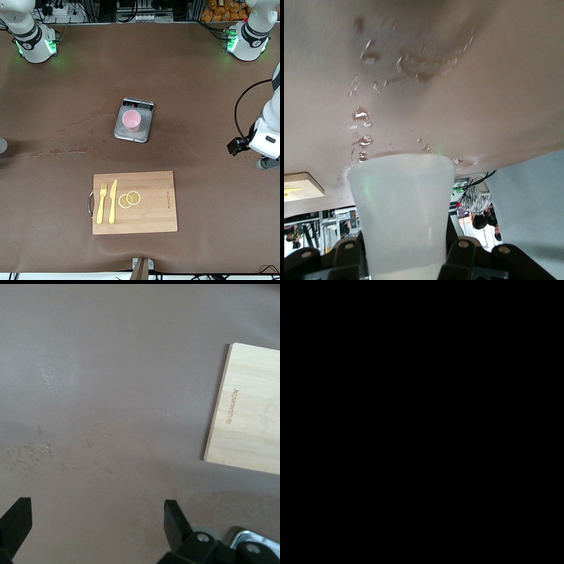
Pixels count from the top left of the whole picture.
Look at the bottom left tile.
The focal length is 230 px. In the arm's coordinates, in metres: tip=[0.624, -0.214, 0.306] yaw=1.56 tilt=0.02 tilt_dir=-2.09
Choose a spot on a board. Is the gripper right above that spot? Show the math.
Board: pixel (257, 424)
Spot straight below the gripper: (110, 444)
Offset right in the picture ≈ 0.296 m
Offset up in the picture ≈ 0.038 m
Picture right, in the arm's axes = (cos(yaw), sin(yaw)) = (cos(1.56), sin(1.56)) = (0.011, 1.000)
Picture up, in the arm's axes = (-sin(yaw), cos(yaw)) = (-1.000, 0.011)
Move = offset right × picture right + offset up × picture up = 0.296 × (0.011, 1.000) + 0.038 × (-1.000, 0.011) = (-0.035, 0.296) m
Target = tip + move = (0.624, -0.214) + (-0.035, 0.296) = (0.589, 0.082) m
Length of the move = √((-0.035)² + 0.296²) = 0.298 m
Lined up (within 0.02 m)? 0.298 ≥ 0.02, so no
